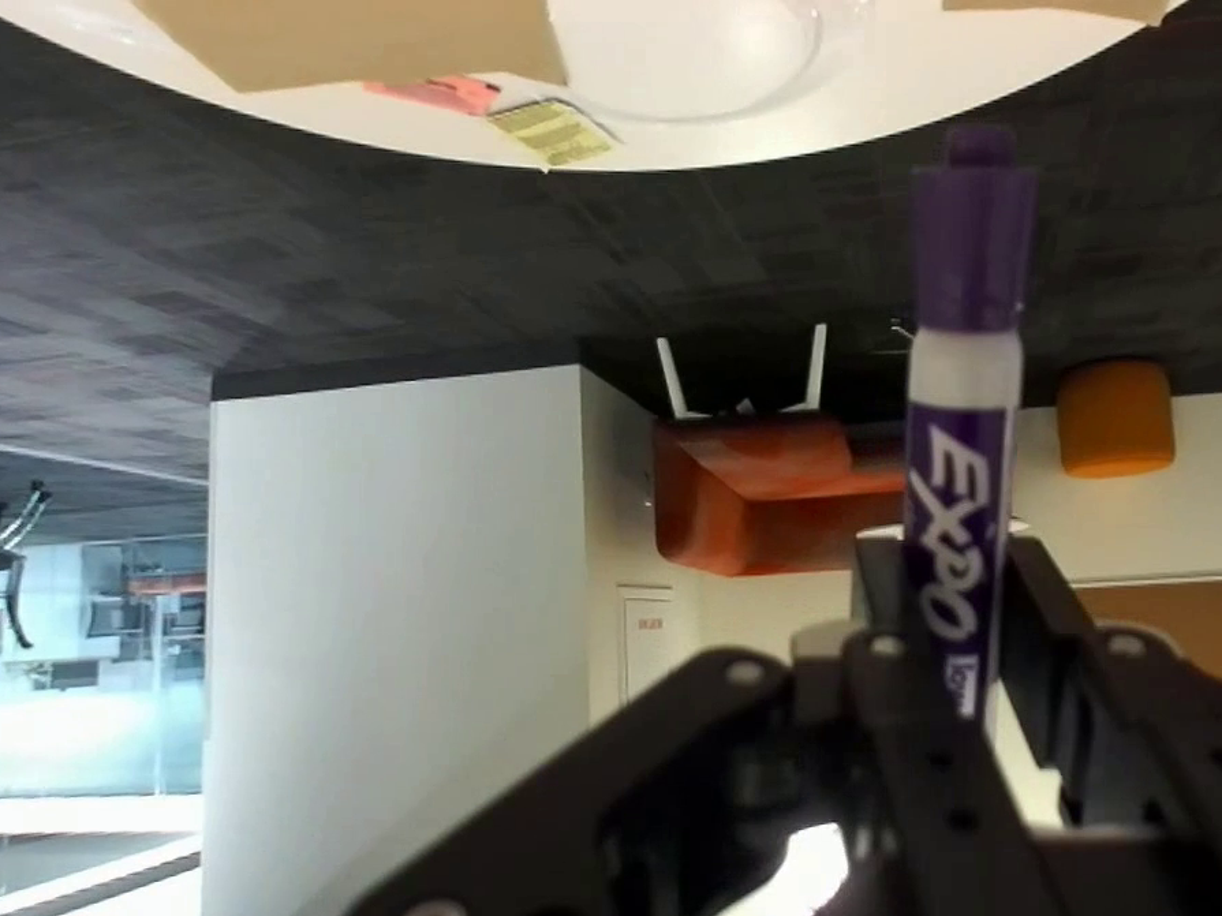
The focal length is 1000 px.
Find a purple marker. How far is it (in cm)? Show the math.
Pixel: (970, 370)
Edges: (905, 426), (1012, 430)
Size in the image = sqrt((1012 - 905)^2 + (430 - 426)^2) = 107 px
True size ≈ 1.6 cm
Depth = focal length * true size / size in the image = 1000 * 1.6 / 107 = 15.0 cm
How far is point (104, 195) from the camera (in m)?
2.306
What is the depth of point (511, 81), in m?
0.508
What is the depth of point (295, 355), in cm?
362.1
